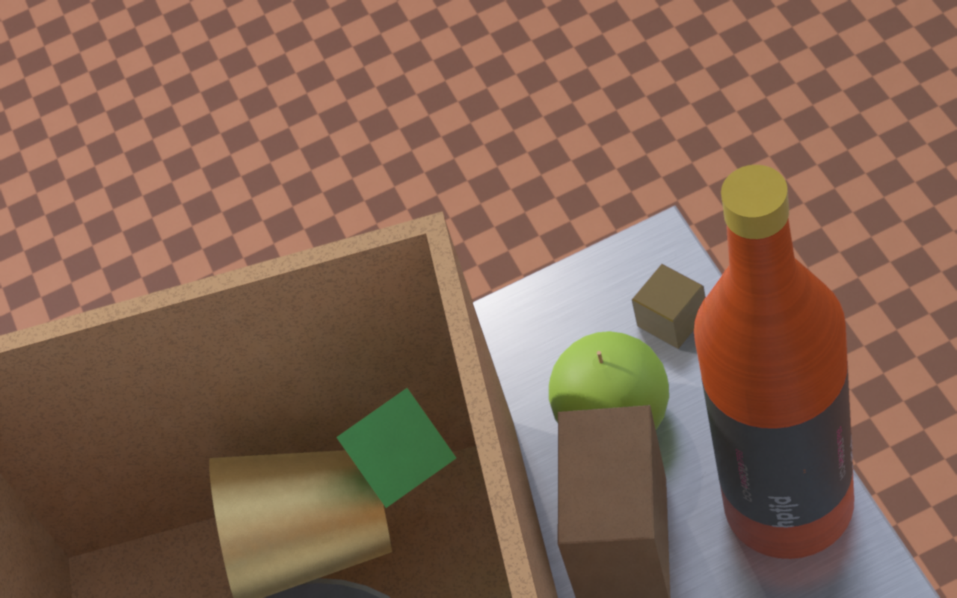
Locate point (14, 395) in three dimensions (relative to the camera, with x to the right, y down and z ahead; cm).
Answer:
(-25.3, 5.2, 102.5)

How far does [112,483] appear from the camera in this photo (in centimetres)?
111.4

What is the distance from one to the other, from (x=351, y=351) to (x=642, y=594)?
215 mm

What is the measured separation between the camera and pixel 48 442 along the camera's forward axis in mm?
1067

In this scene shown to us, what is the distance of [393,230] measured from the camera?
990 millimetres

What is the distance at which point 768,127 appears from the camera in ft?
7.580

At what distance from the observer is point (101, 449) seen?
108.3cm

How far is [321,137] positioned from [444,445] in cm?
147.8

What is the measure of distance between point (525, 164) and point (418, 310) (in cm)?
132.6

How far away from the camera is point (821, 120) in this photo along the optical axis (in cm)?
230.1

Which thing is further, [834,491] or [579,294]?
[579,294]

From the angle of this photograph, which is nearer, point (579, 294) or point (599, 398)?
point (599, 398)

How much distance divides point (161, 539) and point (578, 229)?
1.180 metres

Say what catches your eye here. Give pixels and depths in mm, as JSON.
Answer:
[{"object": "cup", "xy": [293, 519], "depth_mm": 1029}, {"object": "cube", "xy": [668, 306], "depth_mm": 1157}]

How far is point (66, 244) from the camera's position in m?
2.416

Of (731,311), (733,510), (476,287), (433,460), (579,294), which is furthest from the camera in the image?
(476,287)

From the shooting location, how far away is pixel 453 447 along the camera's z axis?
115.8 centimetres

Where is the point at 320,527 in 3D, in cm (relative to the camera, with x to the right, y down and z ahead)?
(-8.7, 12.5, 103.2)
